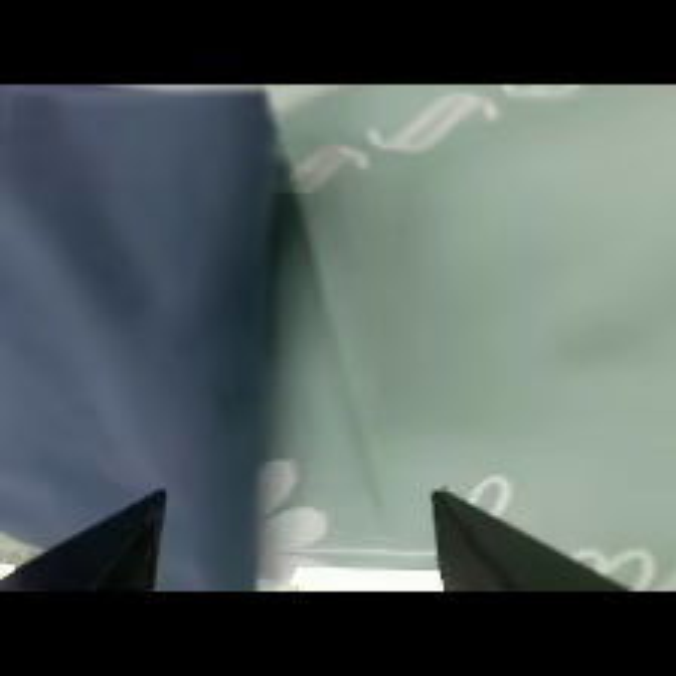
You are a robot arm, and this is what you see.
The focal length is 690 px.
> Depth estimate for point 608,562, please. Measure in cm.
19.2cm
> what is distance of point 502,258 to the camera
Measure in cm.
18.9cm
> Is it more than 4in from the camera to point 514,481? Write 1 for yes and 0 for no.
1
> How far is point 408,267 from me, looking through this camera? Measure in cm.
20.5cm
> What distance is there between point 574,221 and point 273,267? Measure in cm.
9.5cm
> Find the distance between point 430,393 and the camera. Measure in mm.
211mm
